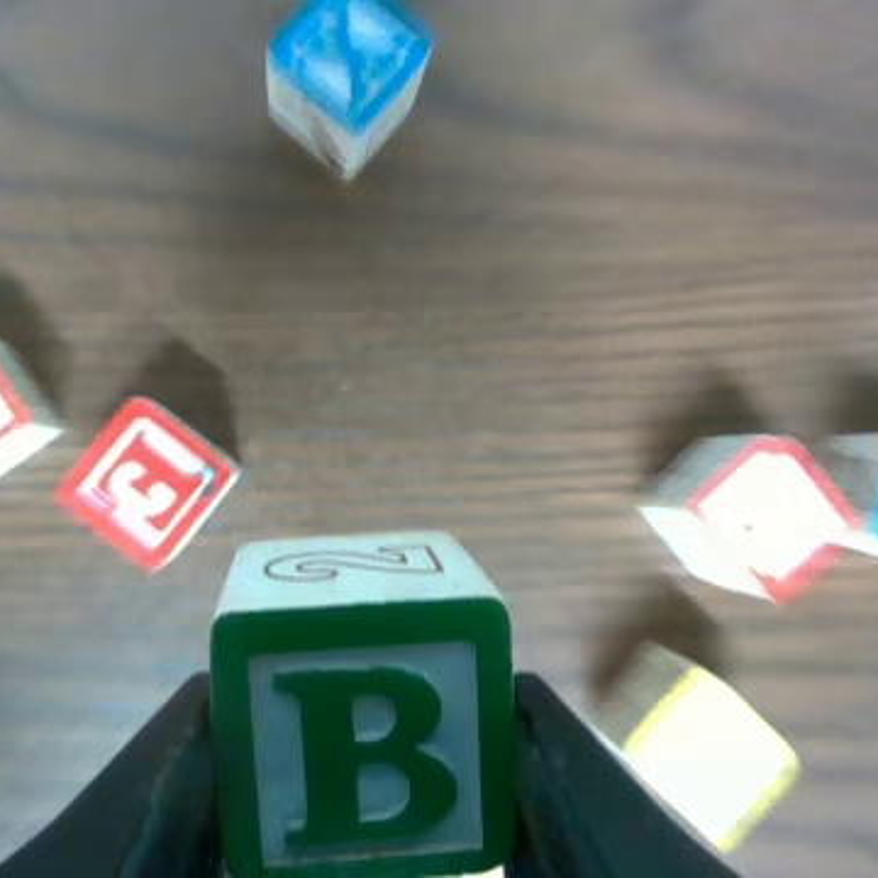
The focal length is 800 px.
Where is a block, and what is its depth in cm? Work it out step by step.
Pixel: (359, 630)
Edge pixels: (212, 709), (512, 701)
Span in the image = sqrt((512 - 212)^2 + (709 - 701)^2) = 300 px
Real span ≈ 3.0 cm
Distance from the camera = focal length * real span / span in the image = 800 * 3.0 / 300 = 8.0 cm
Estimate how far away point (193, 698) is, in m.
0.086
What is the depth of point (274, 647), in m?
0.076
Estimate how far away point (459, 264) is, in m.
0.221
